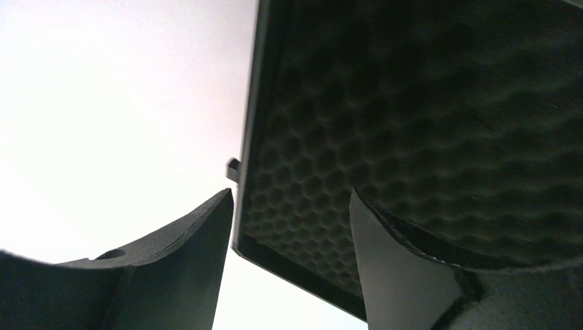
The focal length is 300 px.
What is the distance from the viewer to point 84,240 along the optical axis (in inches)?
12.92

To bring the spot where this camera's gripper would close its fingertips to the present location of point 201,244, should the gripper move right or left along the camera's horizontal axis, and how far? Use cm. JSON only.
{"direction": "left", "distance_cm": 2.9}

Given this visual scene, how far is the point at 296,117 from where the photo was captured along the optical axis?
174 millimetres

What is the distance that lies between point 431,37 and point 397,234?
0.079m

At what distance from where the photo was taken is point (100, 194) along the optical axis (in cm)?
31.6

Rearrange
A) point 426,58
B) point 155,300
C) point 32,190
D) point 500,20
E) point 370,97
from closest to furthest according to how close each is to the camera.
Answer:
point 155,300 → point 500,20 → point 426,58 → point 370,97 → point 32,190

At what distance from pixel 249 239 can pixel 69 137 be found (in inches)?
8.03

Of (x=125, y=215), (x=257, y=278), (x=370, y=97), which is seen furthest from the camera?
(x=257, y=278)

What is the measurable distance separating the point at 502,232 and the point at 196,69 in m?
0.300

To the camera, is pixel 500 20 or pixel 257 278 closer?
pixel 500 20

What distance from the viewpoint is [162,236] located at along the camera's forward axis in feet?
0.295

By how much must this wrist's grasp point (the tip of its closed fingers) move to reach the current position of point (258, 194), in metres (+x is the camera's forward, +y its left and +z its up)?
(0.103, 0.028, -0.008)

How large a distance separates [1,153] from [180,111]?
15.7 cm

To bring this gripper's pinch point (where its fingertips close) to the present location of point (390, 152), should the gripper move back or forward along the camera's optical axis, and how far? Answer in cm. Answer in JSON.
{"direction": "forward", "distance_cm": 2.1}

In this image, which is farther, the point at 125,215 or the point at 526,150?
the point at 125,215

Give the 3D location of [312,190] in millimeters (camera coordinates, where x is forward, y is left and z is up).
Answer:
(225, -14, -19)

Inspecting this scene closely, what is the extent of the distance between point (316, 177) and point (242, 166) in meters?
0.053

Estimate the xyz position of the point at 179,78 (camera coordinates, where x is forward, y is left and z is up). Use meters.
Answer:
(0.308, 0.120, 0.091)

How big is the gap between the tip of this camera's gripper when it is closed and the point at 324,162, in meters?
0.055

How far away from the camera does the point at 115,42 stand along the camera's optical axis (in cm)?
26.8

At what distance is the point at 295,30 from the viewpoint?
5.27 inches

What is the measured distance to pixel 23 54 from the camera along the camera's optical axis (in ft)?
0.792

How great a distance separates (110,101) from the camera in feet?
0.937

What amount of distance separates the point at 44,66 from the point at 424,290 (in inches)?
12.79

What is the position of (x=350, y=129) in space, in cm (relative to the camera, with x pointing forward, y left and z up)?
(16.9, -3.2, 2.0)

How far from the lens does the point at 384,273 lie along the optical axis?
0.314ft

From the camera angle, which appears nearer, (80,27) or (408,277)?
(408,277)
